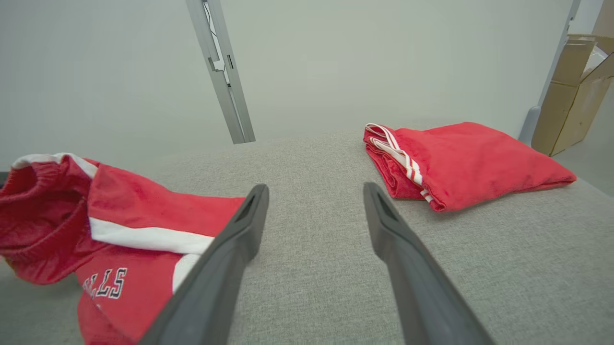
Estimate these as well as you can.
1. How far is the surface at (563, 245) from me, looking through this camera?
200 millimetres
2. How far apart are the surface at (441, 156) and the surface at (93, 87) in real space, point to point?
896 millimetres
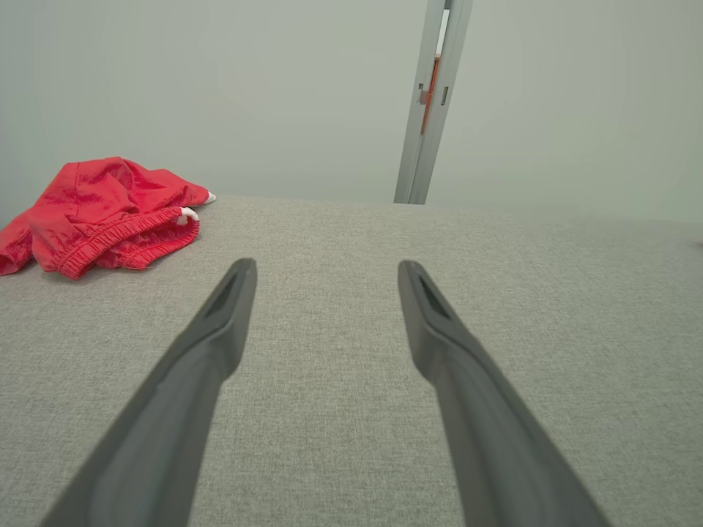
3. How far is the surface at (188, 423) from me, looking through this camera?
62 millimetres
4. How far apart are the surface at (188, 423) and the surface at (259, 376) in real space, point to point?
180 millimetres
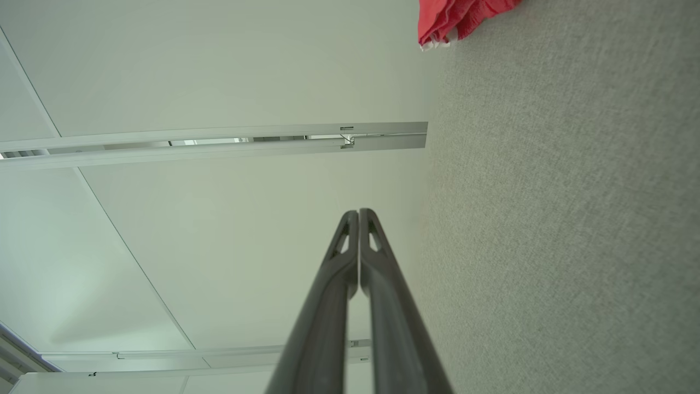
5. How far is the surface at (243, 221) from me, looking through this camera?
873 millimetres
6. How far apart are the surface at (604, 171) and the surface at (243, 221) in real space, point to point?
884 millimetres
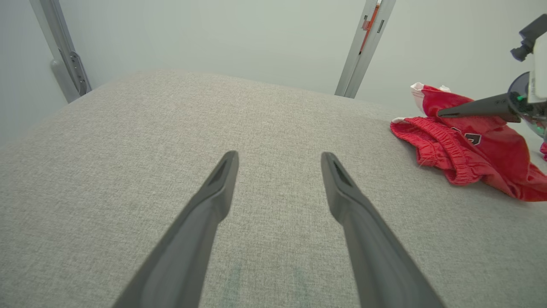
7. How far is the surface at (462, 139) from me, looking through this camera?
251 millimetres
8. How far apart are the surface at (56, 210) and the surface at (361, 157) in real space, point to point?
319 millimetres
